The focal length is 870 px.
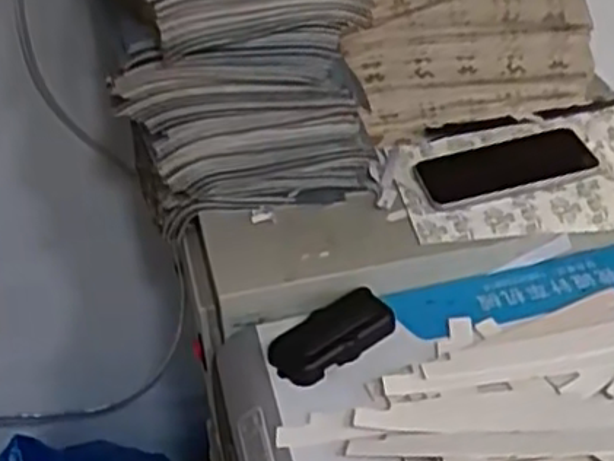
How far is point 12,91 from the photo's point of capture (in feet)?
3.272

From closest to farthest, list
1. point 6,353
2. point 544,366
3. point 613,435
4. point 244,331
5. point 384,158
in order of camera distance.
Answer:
point 613,435 < point 544,366 < point 244,331 < point 384,158 < point 6,353

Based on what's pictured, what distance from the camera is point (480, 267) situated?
768 mm

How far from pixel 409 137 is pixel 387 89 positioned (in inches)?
2.19

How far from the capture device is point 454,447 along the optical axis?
624 mm

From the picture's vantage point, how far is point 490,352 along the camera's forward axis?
0.696m

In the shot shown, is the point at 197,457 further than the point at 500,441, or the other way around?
the point at 197,457

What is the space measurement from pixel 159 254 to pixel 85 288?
0.133 metres

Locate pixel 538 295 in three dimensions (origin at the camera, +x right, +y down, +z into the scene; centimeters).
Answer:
(20.1, 5.6, 75.7)

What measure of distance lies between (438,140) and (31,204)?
1.794 ft

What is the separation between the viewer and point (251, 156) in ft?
2.565

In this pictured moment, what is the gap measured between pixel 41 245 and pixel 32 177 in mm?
108

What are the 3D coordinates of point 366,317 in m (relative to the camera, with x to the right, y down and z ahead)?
(0.049, 0.071, 0.718)

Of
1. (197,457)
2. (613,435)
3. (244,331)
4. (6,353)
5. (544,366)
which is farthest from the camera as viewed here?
(197,457)

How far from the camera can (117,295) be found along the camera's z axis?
1.178 m

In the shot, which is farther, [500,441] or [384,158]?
[384,158]

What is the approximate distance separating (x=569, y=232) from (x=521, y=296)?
3.01 inches

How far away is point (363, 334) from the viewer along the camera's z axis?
2.334 ft

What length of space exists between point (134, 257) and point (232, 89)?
1.492 feet

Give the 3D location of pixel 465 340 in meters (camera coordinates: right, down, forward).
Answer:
(0.130, 0.090, 0.714)

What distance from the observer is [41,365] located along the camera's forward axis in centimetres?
123.8

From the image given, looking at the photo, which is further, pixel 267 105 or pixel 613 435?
pixel 267 105

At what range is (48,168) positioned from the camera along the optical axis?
1.077 metres
